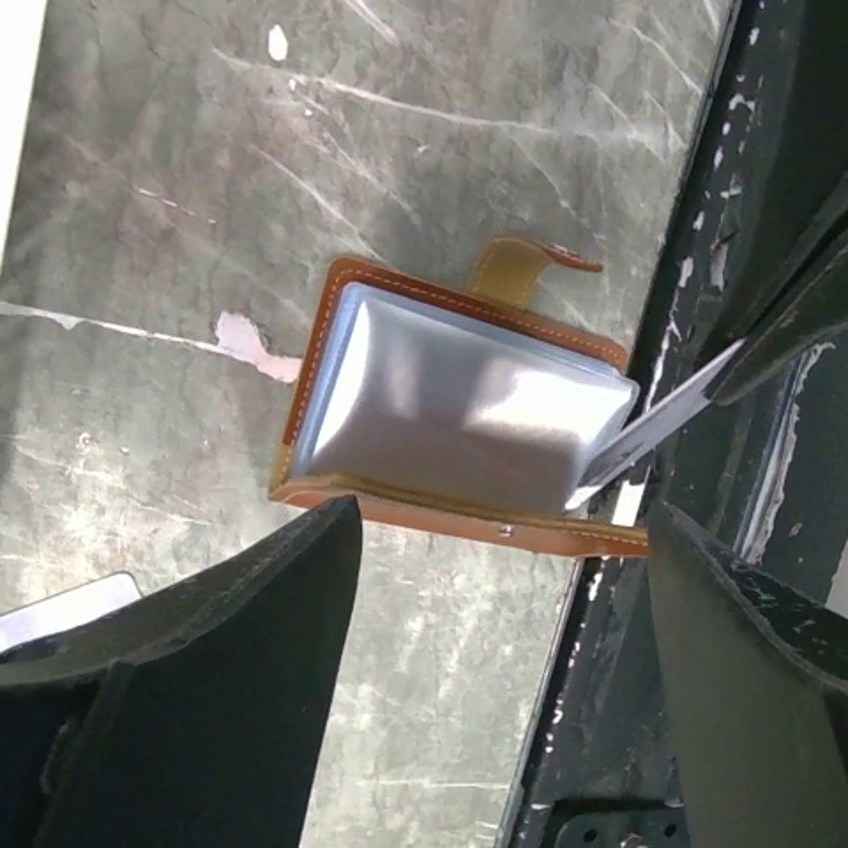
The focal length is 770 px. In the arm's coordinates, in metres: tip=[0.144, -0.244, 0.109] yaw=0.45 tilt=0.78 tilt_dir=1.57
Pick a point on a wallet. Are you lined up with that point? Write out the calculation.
Wallet: pixel (460, 401)
Going straight down, the gripper lands at: (402, 435)
Gap right in the picture: about 0.017 m
Gap up in the picture: about 0.008 m
Picture right, in the arm's axes = (cos(yaw), sin(yaw)) = (cos(0.45), sin(0.45)) = (0.900, 0.435)
Picture up, in the arm's axes = (-sin(yaw), cos(yaw)) = (-0.435, 0.900)
Move = gap right * picture right + gap up * picture up = 0.017 * (0.900, 0.435) + 0.008 * (-0.435, 0.900) = (0.012, 0.015) m
New position = tip + move = (0.144, -0.244) + (0.012, 0.015) = (0.156, -0.229) m
Distance to move = sqrt(0.012^2 + 0.015^2) = 0.019 m
Lined up (within 0.02 m)? 0.019 < 0.02, so yes
